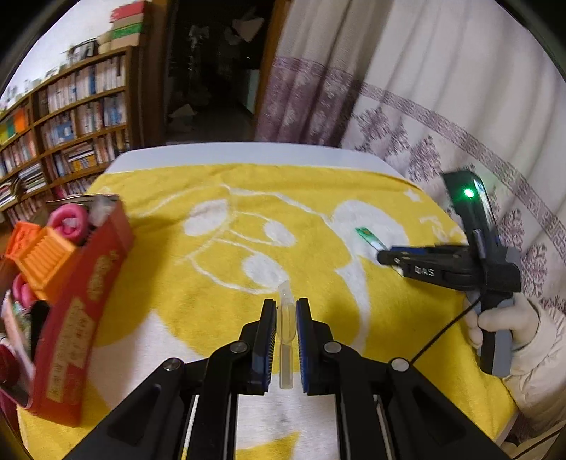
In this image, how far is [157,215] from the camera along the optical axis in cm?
25.4

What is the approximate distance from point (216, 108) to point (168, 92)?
3.603 feet

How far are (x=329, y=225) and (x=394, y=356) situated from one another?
0.19 meters

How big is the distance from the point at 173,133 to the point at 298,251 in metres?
2.96

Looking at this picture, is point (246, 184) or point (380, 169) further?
point (380, 169)

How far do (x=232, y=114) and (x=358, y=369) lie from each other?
3905 millimetres

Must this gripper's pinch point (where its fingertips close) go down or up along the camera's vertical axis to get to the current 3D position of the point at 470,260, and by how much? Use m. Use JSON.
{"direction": "up", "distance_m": 0.025}

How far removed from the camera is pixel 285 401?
0.13 meters

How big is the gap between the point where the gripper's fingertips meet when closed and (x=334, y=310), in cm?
9.0

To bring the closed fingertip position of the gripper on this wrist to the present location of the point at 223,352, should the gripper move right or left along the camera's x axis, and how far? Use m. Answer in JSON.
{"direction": "left", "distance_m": 0.025}

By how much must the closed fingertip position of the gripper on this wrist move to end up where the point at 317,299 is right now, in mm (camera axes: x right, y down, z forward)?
(31, 15, 78)

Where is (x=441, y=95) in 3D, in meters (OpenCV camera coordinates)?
(0.414, -0.412, 0.357)

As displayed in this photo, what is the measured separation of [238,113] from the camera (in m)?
3.18

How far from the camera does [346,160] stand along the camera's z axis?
534 mm

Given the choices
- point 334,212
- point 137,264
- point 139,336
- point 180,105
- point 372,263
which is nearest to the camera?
point 139,336

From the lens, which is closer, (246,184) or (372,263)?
(372,263)

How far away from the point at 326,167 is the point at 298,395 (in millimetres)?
440

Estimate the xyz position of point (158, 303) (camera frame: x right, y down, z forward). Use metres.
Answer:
(-0.119, 0.050, 0.173)

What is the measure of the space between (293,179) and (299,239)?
0.538 ft

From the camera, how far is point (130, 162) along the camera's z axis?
0.37m

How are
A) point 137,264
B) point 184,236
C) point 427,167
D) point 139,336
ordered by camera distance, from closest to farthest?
point 139,336
point 137,264
point 184,236
point 427,167

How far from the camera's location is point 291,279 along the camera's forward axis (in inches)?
8.77

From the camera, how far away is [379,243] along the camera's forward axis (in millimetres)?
288

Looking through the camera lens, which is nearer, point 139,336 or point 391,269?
point 139,336

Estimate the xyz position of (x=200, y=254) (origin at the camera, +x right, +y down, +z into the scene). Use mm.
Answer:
(-93, 6, 224)

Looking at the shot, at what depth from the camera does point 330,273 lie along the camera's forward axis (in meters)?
0.24

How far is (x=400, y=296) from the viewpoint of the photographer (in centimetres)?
22.7
